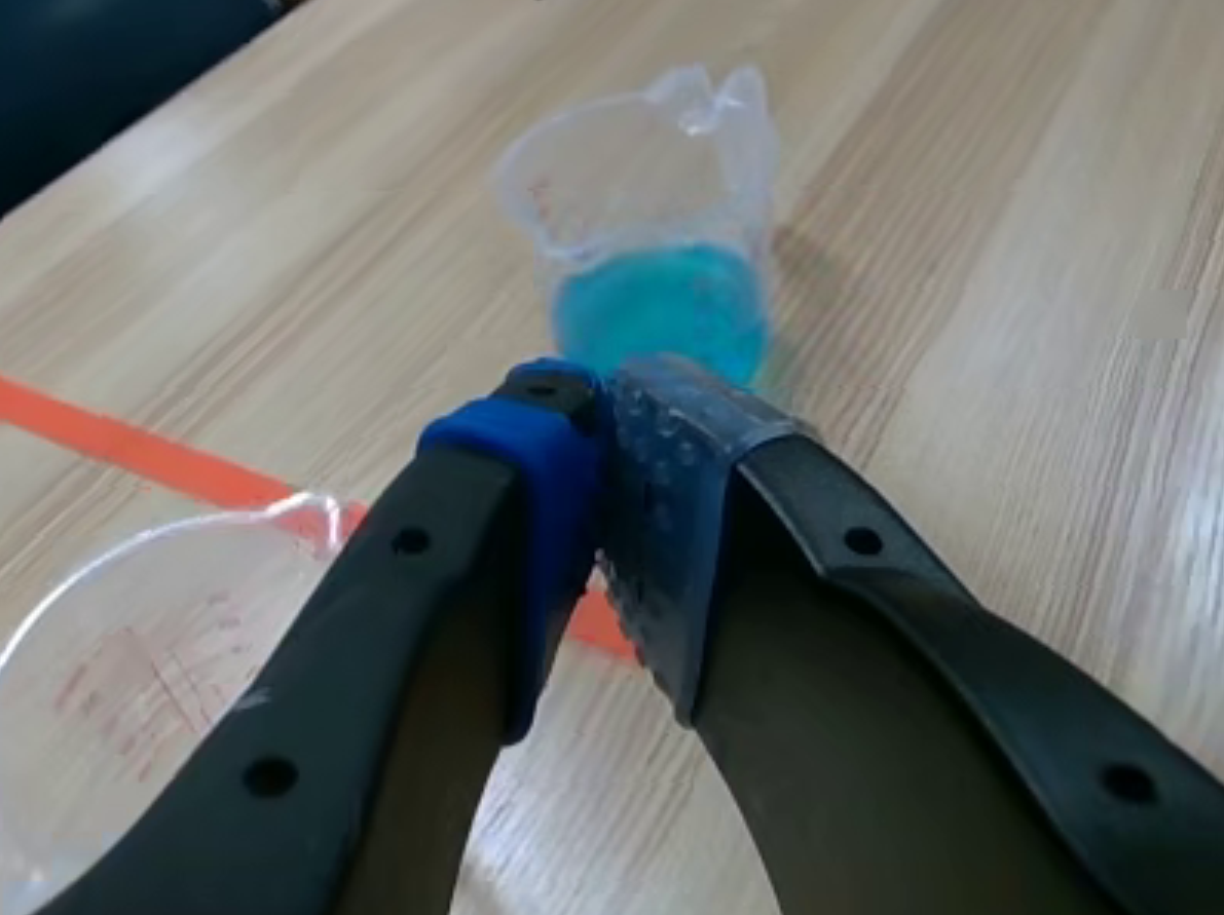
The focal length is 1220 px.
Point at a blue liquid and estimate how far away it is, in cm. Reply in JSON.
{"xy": [670, 300], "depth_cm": 39.3}
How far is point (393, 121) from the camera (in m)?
0.64
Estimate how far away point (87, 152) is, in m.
0.75
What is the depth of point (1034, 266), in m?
0.45
